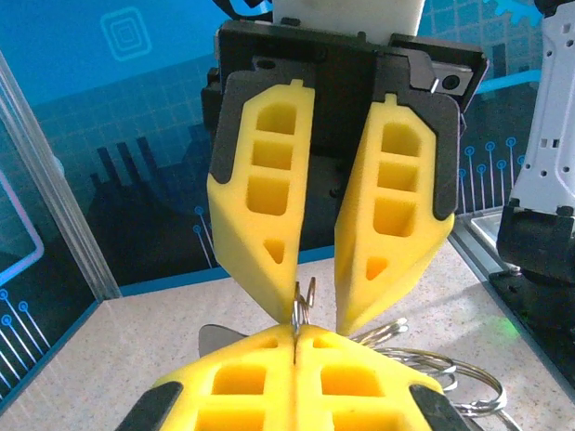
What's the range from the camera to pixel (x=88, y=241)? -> 76.9 centimeters
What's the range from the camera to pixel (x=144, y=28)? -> 61.8 centimeters
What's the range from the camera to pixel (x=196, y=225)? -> 75.7 centimeters
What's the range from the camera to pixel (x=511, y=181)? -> 67.3 centimeters
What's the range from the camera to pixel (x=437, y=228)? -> 9.2 centimeters
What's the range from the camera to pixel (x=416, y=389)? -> 6.2 centimeters
